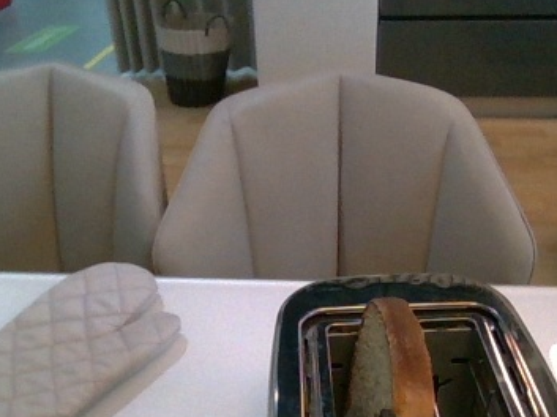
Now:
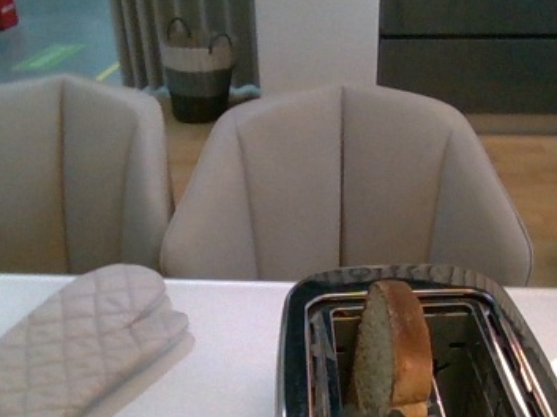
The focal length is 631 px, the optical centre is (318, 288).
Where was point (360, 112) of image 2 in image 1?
[358, 104]
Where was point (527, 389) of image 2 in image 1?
[535, 415]
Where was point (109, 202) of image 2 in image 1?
[100, 196]
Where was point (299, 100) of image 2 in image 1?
[295, 90]
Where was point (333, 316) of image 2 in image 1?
[329, 332]
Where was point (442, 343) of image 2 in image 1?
[443, 359]
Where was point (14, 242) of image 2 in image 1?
[4, 236]
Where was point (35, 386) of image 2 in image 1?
[21, 395]
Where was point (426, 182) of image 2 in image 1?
[427, 175]
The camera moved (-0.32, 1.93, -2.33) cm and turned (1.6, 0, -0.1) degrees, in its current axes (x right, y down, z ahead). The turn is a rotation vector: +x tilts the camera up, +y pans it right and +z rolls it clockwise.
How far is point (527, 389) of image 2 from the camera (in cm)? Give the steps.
Same point in image 1: (535, 415)
Lens distortion: small
With the camera's turn undone = (535, 415) rotated by (-1.6, 0, 0.1) degrees = (536, 434)
Parallax in y = 434 − 389 = 45 px
Pixels from centre = 434 − 288 = 146 px
Depth = (focal length × move down − pixels from centre × move ahead) ÷ parallax = (631 × 1.93 − 146 × (-2.33)) ÷ 45 = (1217.83 − (-340.18)) ÷ 45 = 1558.01 ÷ 45 = 34.6 cm
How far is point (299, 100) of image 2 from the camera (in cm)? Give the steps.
Same point in image 1: (295, 90)
Lens distortion: small
With the camera's turn undone = (295, 90) rotated by (-1.6, 0, 0.1) degrees = (296, 109)
Parallax in y = 109 − 100 = 9 px, too small to triangulate
Estimated depth ≈ 86.5 cm
